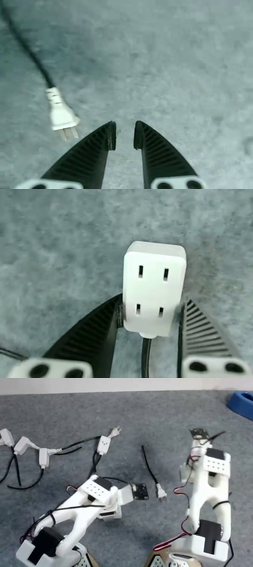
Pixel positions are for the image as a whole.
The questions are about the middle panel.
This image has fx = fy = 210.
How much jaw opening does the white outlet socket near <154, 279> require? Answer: My estimate is 0.030 m.
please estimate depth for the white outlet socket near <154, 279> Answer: I'd estimate 0.105 m.
